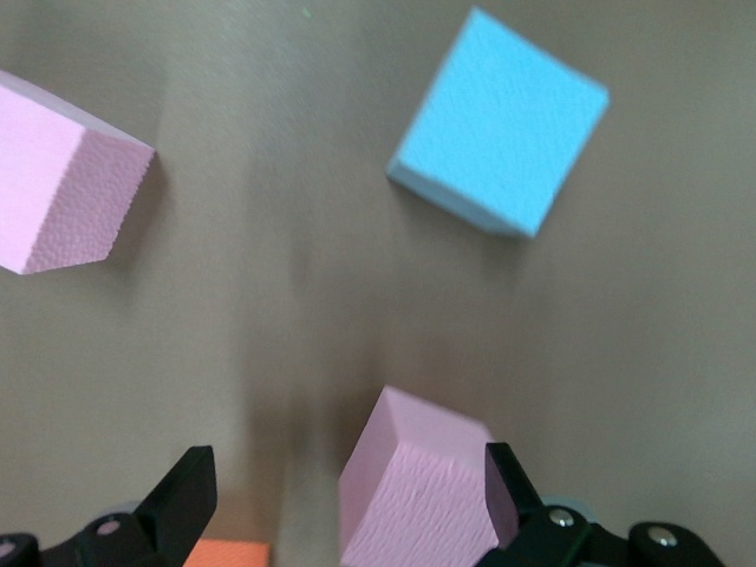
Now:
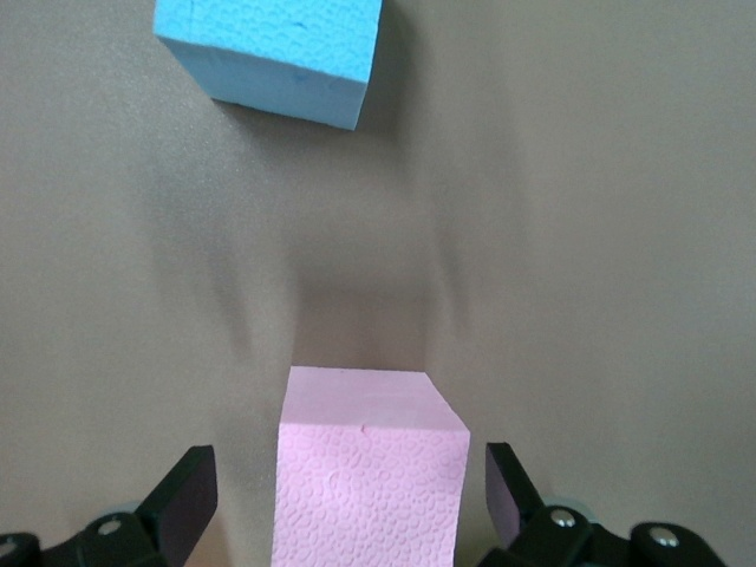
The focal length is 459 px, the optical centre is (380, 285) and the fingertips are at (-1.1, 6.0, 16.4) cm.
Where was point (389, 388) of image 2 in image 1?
[458, 430]
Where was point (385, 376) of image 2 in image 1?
[452, 417]
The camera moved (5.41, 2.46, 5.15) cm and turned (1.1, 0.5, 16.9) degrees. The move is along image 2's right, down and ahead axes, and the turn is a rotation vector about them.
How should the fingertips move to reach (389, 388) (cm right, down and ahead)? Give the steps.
Match in image 1: (458, 430)
Lens distortion: small
Without the rotation = (458, 430) rotated by (-1.1, -0.5, -16.9) degrees = (495, 411)
Disparity in x = 495 - 389 = 106 px
Pixels from centre = 495 - 380 = 115 px
Depth = (focal length * move right - pixels from centre * move ahead) / disparity = (459 * 5.41 - 115 * 5.15) / 106 = (2483.19 - 592.25) / 106 = 1890.94 / 106 = 17.8 cm
Right of the camera = (x - centre x) * depth / focal length = (389 - 380) * 17.8 / 459 = 0.3 cm
Down from the camera = (y - centre y) * depth / focal length = (388 - 285) * 17.8 / 459 = 4.0 cm
From the fingertips = (right, down, depth) - fingertips = (0.3, 4.0, 17.8) - (-1.1, 6.0, 16.4) = (1.4, -2.0, 1.4) cm
Between the fingers? no
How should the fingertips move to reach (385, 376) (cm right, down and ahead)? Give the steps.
Match in image 1: (452, 417)
Lens distortion: small
Without the rotation = (452, 417) rotated by (-1.1, -0.5, -16.9) degrees = (485, 400)
Disparity in x = 485 - 385 = 100 px
Pixels from centre = 485 - 380 = 105 px
Depth = (focal length * move right - pixels from centre * move ahead) / disparity = (459 * 5.41 - 105 * 5.15) / 100 = (2483.19 - 540.75) / 100 = 1942.44 / 100 = 19.4 cm
Right of the camera = (x - centre x) * depth / focal length = (385 - 380) * 19.4 / 459 = 0.2 cm
Down from the camera = (y - centre y) * depth / focal length = (376 - 285) * 19.4 / 459 = 3.8 cm
From the fingertips = (right, down, depth) - fingertips = (0.2, 3.8, 19.4) - (-1.1, 6.0, 16.4) = (1.3, -2.2, 3.0) cm
Between the fingers? no
